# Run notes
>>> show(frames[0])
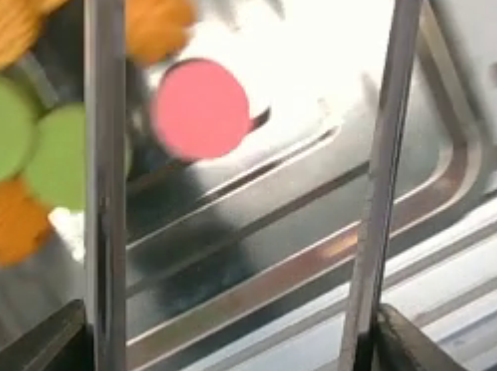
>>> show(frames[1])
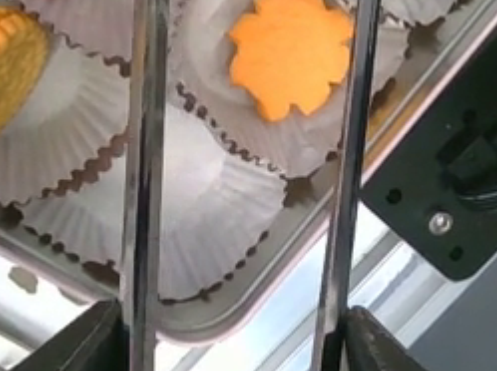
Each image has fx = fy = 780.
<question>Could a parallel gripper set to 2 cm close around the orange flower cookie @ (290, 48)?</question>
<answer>no</answer>
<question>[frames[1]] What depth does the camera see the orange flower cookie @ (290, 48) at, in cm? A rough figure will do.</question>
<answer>I'd estimate 25 cm.</answer>
